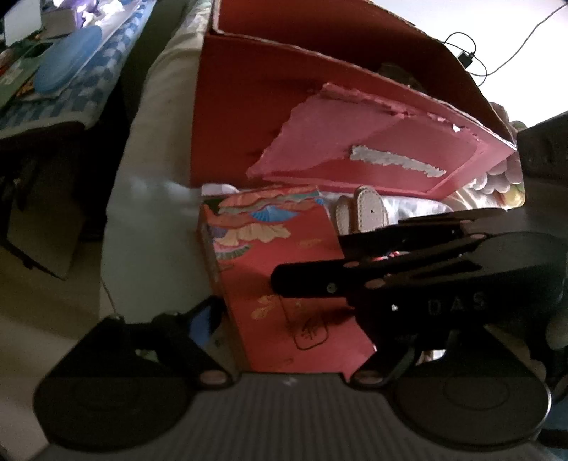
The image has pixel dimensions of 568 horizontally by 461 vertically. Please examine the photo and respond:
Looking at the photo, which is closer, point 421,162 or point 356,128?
point 356,128

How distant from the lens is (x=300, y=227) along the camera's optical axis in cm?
16.4

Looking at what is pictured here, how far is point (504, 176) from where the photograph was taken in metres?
0.316

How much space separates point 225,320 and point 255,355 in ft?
0.099

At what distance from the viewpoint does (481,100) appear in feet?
0.723

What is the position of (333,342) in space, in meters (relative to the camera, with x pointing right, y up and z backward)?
(0.023, -0.060, -0.140)

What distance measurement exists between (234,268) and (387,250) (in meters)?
0.096

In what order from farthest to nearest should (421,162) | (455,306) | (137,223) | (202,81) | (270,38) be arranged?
1. (270,38)
2. (421,162)
3. (137,223)
4. (202,81)
5. (455,306)

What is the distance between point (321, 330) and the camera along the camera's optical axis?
14.1 centimetres

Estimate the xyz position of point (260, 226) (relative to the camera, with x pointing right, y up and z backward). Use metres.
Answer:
(-0.019, 0.006, -0.156)

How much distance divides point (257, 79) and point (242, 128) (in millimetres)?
36

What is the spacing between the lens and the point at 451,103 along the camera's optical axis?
261mm

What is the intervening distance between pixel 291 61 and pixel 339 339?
147 millimetres

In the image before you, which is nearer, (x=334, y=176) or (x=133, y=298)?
(x=133, y=298)

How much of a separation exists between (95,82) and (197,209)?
0.779 feet

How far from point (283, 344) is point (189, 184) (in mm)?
136

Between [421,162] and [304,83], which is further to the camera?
[421,162]

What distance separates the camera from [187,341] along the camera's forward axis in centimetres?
8.0

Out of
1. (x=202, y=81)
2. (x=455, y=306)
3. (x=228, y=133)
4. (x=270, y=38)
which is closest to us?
(x=455, y=306)

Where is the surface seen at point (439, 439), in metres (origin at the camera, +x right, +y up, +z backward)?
(0.028, -0.039, -0.033)

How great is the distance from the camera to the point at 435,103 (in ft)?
0.438

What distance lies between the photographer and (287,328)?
13.7cm

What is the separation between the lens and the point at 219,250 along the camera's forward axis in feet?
0.472
